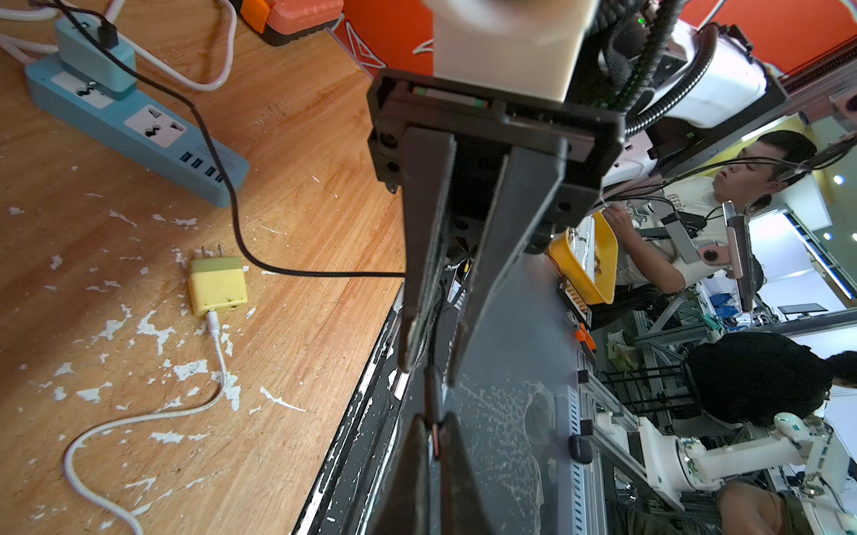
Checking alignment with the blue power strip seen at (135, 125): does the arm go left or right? Left
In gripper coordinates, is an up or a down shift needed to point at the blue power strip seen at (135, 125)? Up
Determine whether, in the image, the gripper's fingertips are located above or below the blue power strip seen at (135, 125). Below
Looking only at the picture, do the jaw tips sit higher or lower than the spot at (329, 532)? Higher
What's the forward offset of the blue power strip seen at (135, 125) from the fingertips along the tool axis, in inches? 9.3 in
